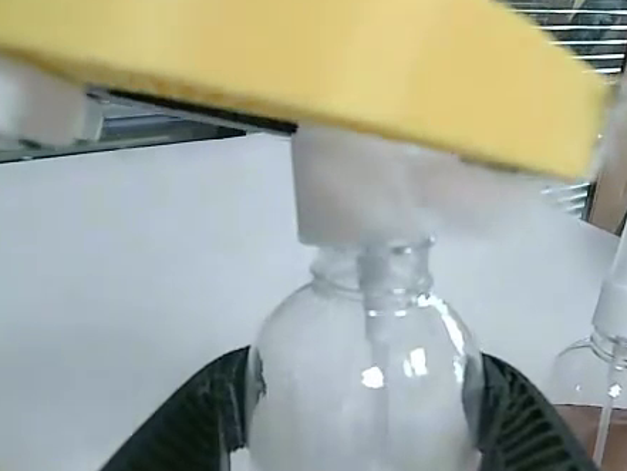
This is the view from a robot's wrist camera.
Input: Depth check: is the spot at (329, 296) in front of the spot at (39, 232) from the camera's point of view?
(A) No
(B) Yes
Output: B
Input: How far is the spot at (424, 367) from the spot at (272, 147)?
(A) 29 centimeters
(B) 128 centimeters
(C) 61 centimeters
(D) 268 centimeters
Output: C
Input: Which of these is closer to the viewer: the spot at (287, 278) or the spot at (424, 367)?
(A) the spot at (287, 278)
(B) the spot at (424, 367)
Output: B
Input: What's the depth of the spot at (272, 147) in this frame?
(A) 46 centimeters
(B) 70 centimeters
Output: B
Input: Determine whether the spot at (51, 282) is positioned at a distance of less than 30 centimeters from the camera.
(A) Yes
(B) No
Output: B
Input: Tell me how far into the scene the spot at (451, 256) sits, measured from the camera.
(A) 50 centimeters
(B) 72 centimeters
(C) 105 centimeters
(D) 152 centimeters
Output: A
